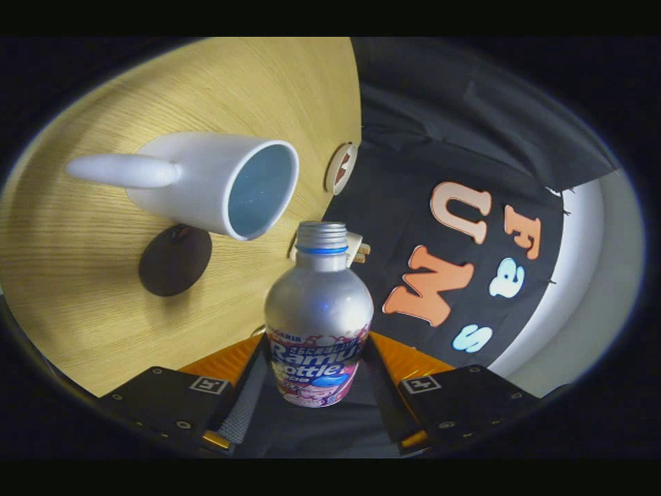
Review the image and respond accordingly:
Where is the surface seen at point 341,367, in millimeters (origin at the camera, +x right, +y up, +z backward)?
(8, -82, -115)

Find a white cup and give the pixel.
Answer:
(207,182)

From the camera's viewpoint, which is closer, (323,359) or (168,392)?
(168,392)

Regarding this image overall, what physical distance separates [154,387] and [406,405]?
101mm

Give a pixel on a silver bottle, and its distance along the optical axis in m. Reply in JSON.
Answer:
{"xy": [319, 310], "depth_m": 0.104}

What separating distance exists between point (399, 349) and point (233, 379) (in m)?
0.09

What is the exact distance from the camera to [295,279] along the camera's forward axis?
11.4 centimetres

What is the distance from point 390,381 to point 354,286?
2.41 inches

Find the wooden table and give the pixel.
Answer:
(91, 324)

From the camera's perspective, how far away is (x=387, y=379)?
0.08 meters

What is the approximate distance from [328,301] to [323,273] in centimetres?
1.7

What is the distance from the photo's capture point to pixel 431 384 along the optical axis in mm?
68

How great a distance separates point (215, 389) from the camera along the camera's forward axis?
2.38 inches

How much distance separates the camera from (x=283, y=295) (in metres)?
0.11

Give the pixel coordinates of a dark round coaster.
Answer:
[175,261]

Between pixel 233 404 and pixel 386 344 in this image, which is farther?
pixel 386 344

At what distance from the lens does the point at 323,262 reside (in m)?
0.11

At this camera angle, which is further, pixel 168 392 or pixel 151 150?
pixel 151 150

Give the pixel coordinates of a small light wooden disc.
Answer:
(341, 167)

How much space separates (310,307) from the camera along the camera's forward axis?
0.10m

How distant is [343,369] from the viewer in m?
0.12

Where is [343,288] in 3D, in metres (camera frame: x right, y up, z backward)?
(0.007, -0.024, -0.112)
